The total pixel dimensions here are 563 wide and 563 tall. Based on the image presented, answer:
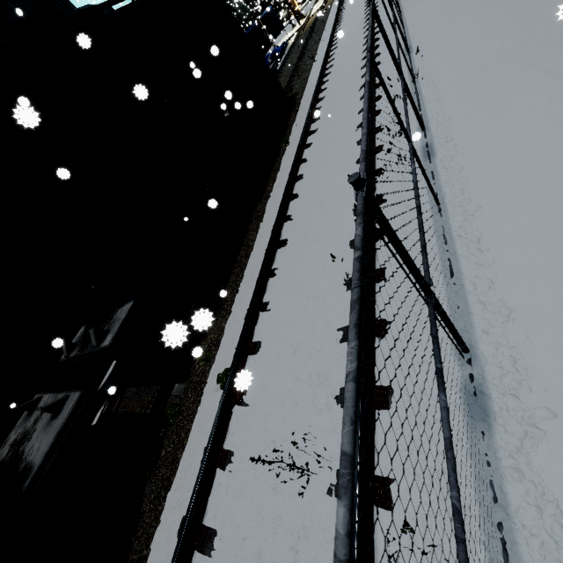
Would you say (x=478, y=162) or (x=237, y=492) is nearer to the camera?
(x=237, y=492)

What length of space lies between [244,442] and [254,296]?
7.39 ft

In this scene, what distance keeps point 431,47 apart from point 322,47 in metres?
10.8

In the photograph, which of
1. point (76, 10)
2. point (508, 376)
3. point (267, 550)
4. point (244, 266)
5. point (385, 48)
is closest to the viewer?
point (508, 376)

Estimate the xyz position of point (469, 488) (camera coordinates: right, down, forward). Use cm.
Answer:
(136, 150, 203)

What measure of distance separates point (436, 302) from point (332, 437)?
5.78 ft

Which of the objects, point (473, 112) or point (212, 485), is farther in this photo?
point (473, 112)

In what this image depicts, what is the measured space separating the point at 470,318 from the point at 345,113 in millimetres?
6911

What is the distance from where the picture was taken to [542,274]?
101 inches

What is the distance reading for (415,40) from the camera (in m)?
7.55

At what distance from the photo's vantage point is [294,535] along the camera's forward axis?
8.49 ft

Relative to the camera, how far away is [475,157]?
3.88 metres

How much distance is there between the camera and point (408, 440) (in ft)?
7.89

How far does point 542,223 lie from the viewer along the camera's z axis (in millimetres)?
2838

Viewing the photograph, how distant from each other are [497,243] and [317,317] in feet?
7.34

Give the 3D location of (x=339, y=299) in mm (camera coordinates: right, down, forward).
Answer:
(798, 250, 3900)

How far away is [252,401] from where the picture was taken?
12.6 ft

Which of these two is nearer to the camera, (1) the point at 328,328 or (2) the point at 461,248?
(2) the point at 461,248

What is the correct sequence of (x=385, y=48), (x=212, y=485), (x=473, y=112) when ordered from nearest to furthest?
1. (x=212, y=485)
2. (x=473, y=112)
3. (x=385, y=48)

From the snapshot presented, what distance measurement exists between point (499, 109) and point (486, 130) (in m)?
0.50

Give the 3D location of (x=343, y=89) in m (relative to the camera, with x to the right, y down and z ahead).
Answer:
(1.94, -6.01, 8.80)

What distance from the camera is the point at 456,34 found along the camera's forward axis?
642cm

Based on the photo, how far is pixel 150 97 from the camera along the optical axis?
6.30 metres
